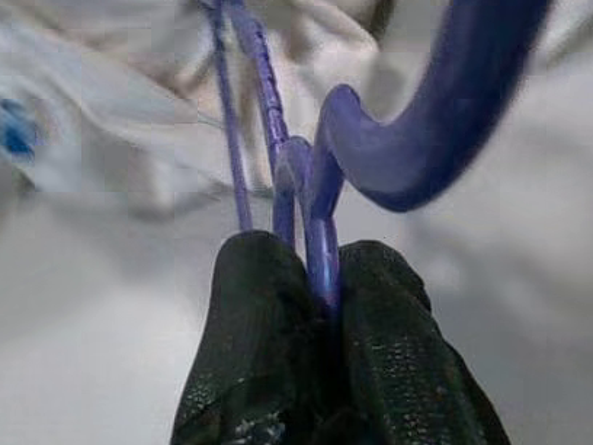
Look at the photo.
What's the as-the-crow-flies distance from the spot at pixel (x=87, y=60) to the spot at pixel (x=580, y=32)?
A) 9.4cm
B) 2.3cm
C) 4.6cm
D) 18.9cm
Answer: D
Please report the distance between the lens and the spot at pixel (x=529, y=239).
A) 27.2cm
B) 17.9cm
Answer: B
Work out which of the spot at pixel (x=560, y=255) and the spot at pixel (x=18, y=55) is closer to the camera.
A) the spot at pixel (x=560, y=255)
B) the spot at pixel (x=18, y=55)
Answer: A
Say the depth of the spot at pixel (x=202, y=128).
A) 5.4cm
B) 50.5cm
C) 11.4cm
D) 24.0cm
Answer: D
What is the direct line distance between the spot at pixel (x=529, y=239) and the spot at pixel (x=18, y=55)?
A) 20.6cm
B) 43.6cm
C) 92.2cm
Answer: A
